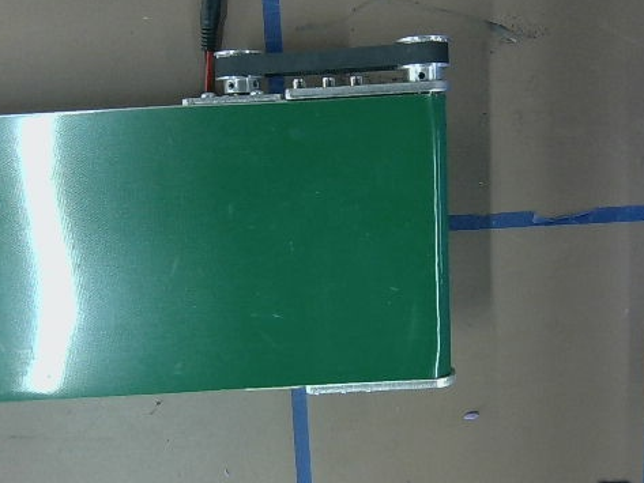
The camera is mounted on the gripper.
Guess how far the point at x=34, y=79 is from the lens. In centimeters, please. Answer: 38.1 cm
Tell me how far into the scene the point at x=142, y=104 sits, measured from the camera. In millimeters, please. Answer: 381 mm
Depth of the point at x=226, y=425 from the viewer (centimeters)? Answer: 41.6 cm
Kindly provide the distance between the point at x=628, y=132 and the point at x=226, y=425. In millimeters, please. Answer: 314 mm
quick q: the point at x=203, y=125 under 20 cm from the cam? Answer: No
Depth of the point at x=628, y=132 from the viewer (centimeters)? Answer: 37.4 cm
